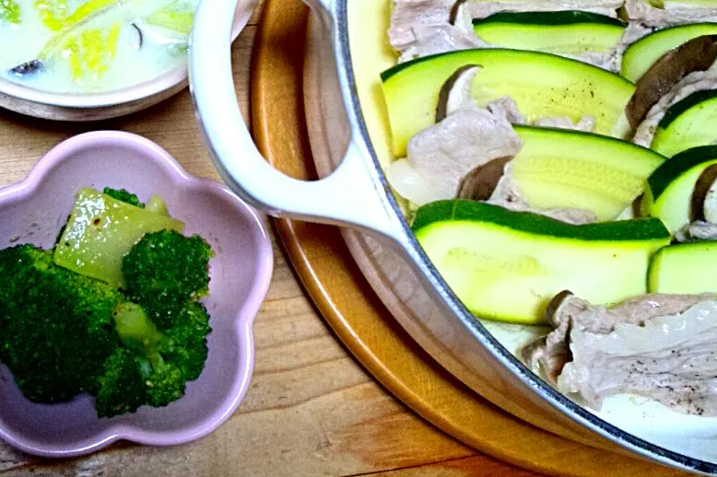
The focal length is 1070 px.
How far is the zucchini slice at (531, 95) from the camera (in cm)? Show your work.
Edge pixels: (386, 110), (633, 84)
Real span: about 9.3 cm
Span in pixels = sqrt((633 - 386)^2 + (110 - 84)^2) = 248 px
Distance = focal length * real span / span in pixels = 1070 * 9.3 / 248 = 40.1 cm
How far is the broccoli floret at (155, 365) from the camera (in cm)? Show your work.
Edge pixels: (95, 395), (209, 333)
Real span: about 4.5 cm
Span in pixels = sqrt((209 - 95)^2 + (395 - 333)^2) = 130 px
Distance = focal length * real span / span in pixels = 1070 * 4.5 / 130 = 37.0 cm
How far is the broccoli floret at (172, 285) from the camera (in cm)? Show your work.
Edge pixels: (167, 230), (167, 329)
Real span: about 3.4 cm
Span in pixels = 329 - 230 = 99 px
Distance = focal length * real span / span in pixels = 1070 * 3.4 / 99 = 36.7 cm
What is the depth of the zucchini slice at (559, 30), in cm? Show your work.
Edge pixels: (474, 32), (624, 32)
Real span: about 5.8 cm
Span in pixels = 624 - 474 = 150 px
Distance = focal length * real span / span in pixels = 1070 * 5.8 / 150 = 41.4 cm
